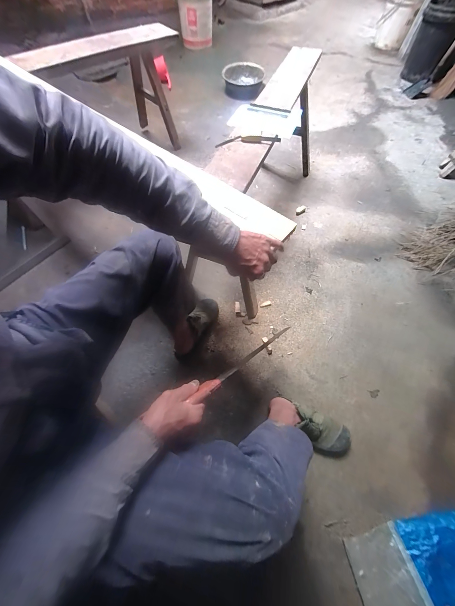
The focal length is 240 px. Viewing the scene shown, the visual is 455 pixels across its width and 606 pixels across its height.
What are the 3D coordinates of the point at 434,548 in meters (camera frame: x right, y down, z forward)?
(0.522, 0.618, 0.596)

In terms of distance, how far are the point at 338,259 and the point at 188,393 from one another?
36.81 inches

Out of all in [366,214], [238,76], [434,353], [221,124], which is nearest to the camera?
[434,353]

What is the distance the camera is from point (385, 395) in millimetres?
792

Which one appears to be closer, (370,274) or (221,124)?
(370,274)

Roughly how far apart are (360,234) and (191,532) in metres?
1.236

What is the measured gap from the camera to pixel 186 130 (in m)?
1.659

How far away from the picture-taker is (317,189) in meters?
1.317

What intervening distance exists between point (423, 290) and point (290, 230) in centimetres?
79.3

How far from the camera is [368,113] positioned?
1.627m

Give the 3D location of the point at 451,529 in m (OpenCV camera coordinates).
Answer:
(0.577, 0.584, 0.610)

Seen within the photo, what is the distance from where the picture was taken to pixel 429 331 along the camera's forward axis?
87.4 cm

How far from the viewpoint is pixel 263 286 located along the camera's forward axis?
40.12 inches

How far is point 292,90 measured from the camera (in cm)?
111.5

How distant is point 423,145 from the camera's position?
143.1 cm

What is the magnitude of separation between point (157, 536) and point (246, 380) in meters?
0.565

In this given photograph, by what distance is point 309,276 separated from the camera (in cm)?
103.3

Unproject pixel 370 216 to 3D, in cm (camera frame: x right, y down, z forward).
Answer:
(71.7, -43.4, 119.0)

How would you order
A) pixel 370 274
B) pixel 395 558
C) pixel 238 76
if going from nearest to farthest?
pixel 395 558 → pixel 370 274 → pixel 238 76

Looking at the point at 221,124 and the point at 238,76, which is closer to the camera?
the point at 221,124

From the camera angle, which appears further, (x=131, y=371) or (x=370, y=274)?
(x=370, y=274)

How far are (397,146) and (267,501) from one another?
191.6 cm

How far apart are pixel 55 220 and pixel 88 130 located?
104.3 centimetres
